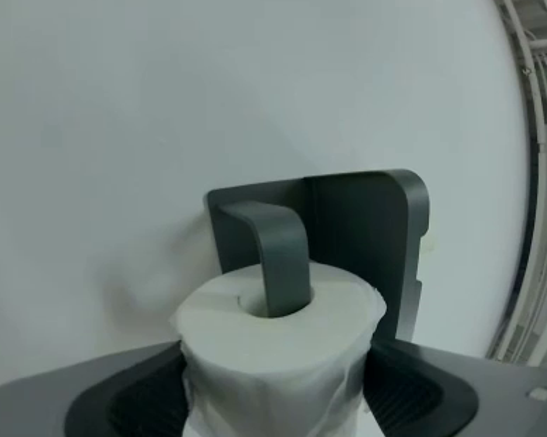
1. Is the spot at pixel (121,262) in excess of 0.3 metres from the lens? (yes/no)
no
2. Give me the depth of the full white toilet paper roll at pixel (281,363). Measure in m.
0.068 metres
3. Find the depth of the spot at pixel (400,80). Measure in m.
0.199 metres
4. Give me the range from the camera to the spot at pixel (362,122). Measure in m.
0.187 metres
5. Is the spot at pixel (345,63) further away from the camera than the spot at pixel (266,388)? (yes/no)
yes
6. What's the range from the camera to the spot at pixel (416,162)? Measure in m.
0.224 metres
7. Can you tell how far the spot at pixel (207,384) is from the camera? Measure in m.
0.074 metres
